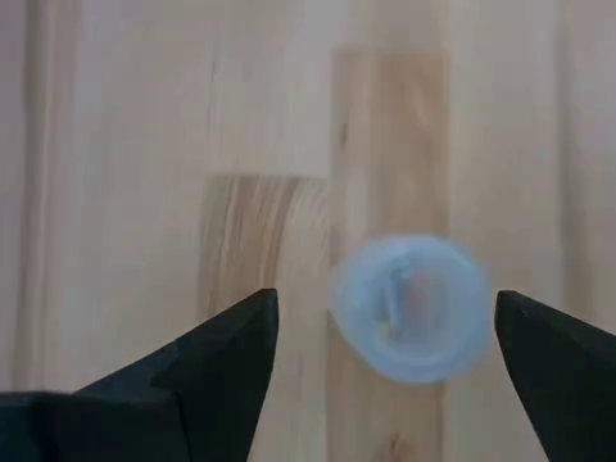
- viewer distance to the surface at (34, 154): 14.4 cm
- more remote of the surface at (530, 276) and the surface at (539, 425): the surface at (530, 276)
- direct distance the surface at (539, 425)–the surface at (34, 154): 16.4 cm
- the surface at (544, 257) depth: 14.3 cm
